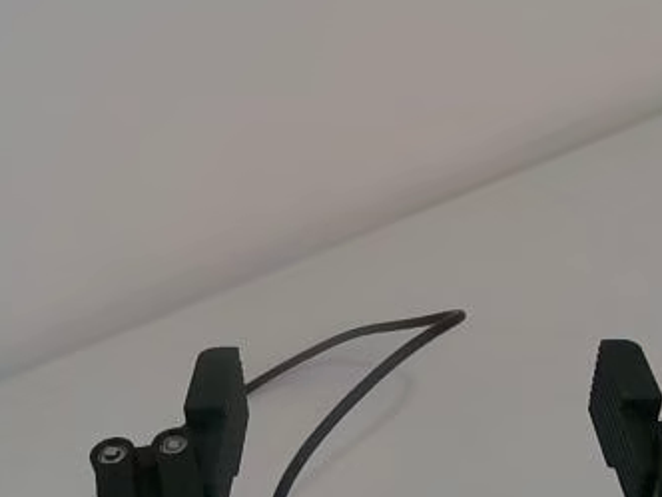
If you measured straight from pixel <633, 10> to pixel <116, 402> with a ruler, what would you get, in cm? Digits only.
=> 43.2
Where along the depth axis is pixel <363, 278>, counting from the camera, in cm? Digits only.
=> 50.3
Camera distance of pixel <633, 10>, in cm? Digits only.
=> 55.3
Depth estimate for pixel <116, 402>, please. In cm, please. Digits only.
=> 45.9
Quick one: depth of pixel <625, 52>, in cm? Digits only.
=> 56.8
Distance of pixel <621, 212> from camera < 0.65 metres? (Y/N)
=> Y.
